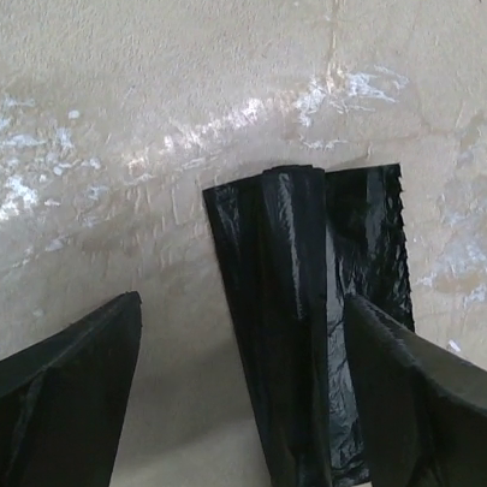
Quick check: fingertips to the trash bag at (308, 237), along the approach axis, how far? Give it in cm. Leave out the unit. 1.8
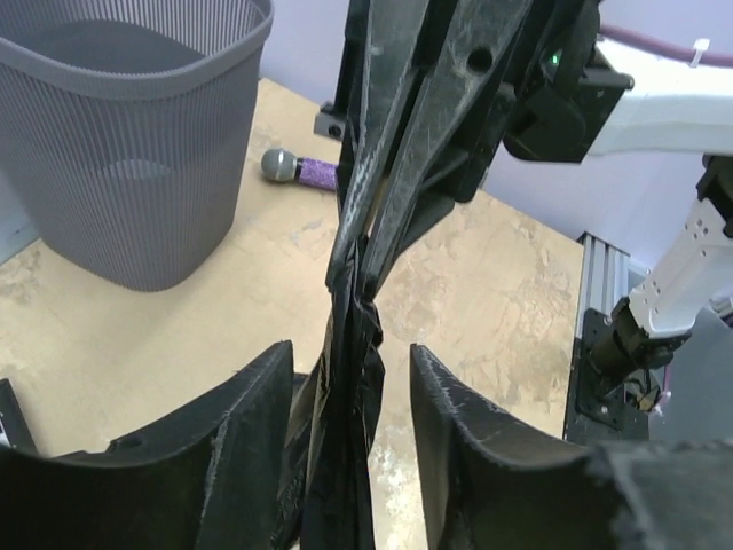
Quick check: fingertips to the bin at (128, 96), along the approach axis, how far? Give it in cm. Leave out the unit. 22.5
